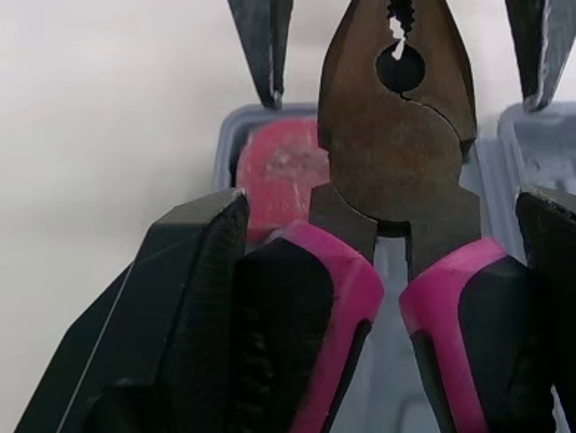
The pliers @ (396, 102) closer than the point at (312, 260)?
Nope.
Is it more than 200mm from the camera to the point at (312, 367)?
Nope.
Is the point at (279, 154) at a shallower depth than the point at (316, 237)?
Nope.
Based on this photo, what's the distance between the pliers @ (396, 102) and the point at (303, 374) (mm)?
51mm.
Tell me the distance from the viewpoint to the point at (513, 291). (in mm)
78mm.
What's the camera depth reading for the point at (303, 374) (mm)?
77mm.
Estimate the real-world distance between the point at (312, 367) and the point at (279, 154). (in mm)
187mm.
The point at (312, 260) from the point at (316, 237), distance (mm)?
4mm.
